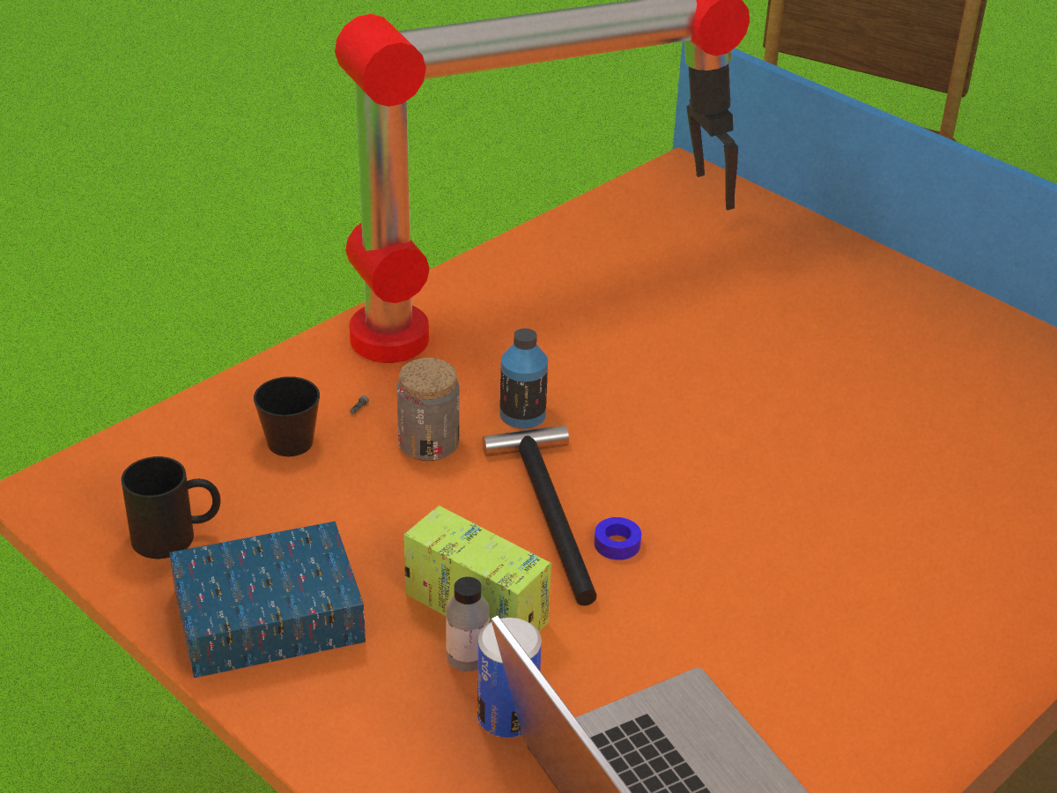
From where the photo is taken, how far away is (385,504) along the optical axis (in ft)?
6.750

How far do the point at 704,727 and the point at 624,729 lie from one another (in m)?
0.086

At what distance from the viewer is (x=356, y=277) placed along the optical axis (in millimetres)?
3620

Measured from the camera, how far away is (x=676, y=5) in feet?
7.337

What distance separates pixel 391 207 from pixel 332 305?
1.385m

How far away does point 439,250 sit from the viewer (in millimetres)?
3719

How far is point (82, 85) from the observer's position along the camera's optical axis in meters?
4.315

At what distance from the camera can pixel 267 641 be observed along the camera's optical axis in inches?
71.56

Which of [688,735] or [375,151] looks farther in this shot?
[375,151]

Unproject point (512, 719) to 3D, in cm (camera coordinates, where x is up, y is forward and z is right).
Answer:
(-34.1, 173.8, -1.7)

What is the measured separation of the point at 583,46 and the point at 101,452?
2.708 feet

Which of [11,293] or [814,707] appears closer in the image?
[814,707]

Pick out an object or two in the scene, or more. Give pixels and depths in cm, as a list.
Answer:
- hammer [547,498]: 203.7 cm

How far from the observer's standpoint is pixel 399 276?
2221 mm

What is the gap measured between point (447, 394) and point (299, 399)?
21.1 centimetres

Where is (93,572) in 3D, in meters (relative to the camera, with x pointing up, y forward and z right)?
(-0.208, 1.946, -0.515)

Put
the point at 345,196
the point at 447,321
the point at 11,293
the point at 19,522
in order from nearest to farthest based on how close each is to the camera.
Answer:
1. the point at 19,522
2. the point at 447,321
3. the point at 11,293
4. the point at 345,196

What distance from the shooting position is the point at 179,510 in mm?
1942
